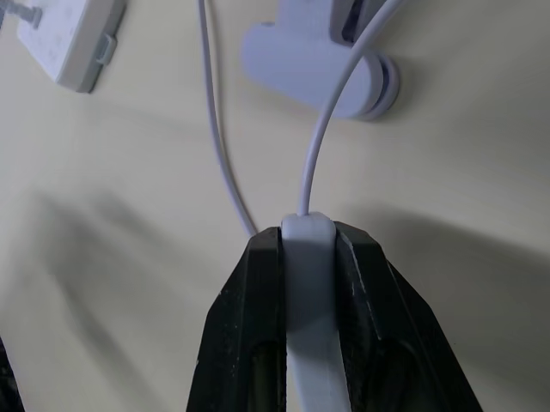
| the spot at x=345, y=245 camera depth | 0.078 m |
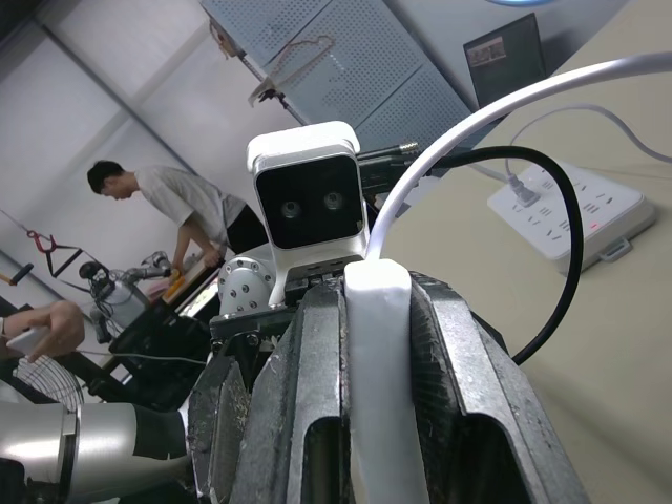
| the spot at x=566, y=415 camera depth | 0.269 m |
